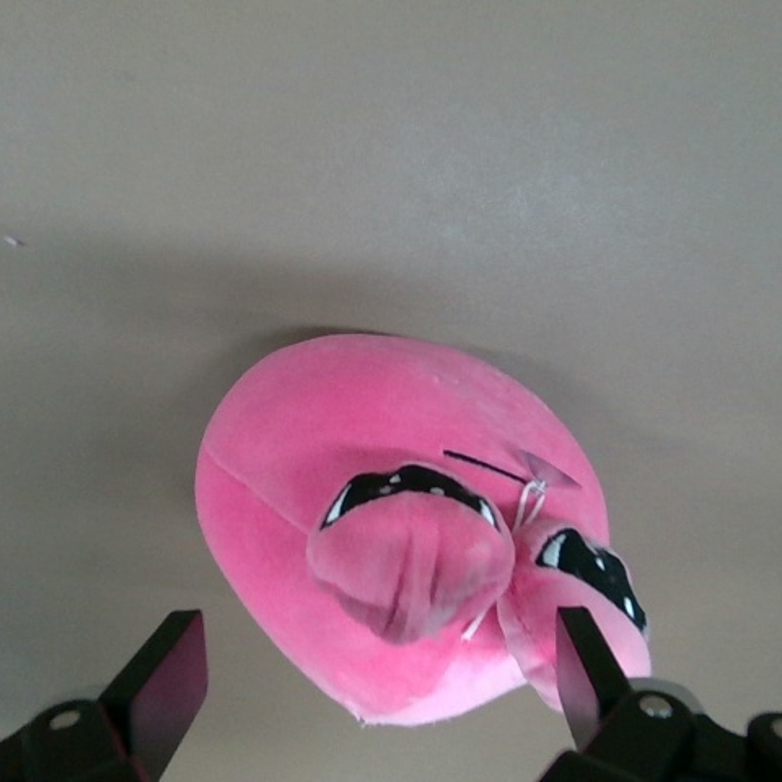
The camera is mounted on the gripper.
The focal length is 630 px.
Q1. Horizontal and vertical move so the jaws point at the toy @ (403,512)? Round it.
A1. Right: 1 centimeter, then up: 3 centimeters.

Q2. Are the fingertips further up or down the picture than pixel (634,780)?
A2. The fingertips are further up in the picture.

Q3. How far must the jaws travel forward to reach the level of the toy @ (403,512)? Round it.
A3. 1 centimeter.

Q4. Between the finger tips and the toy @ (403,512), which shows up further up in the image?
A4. In the image, the toy @ (403,512) appears further up.

